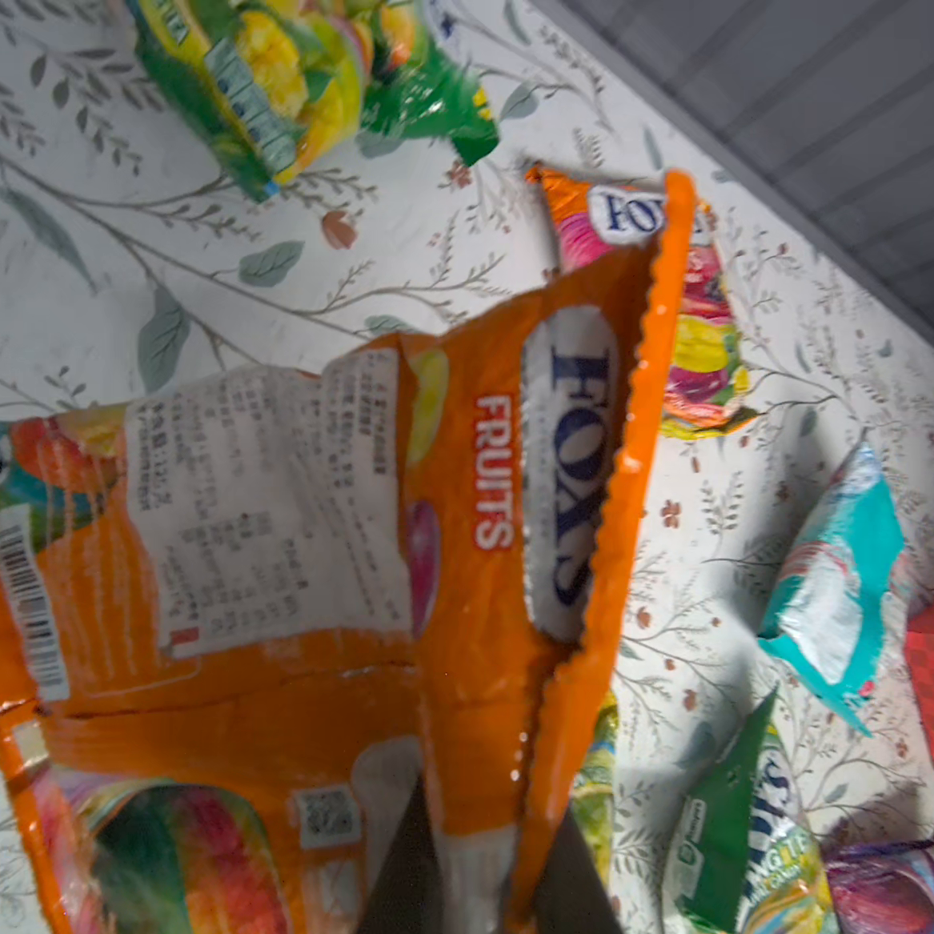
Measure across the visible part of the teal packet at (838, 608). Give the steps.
Physical size ≈ 13.7 cm
Edges: (811, 691), (883, 474)
Size in pixels = √((883 − 811)² + (691 − 474)²) = 229 px
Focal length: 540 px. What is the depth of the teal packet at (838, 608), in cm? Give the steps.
Distance = focal length × physical size ÷ size in pixels = 540 × 13.7 ÷ 229 = 32.3 cm
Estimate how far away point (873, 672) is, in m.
0.326
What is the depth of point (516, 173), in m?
0.292
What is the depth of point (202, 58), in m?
0.184
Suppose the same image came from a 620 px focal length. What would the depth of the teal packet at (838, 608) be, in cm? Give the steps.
Distance = focal length × physical size ÷ size in pixels = 620 × 13.7 ÷ 229 = 37.1 cm
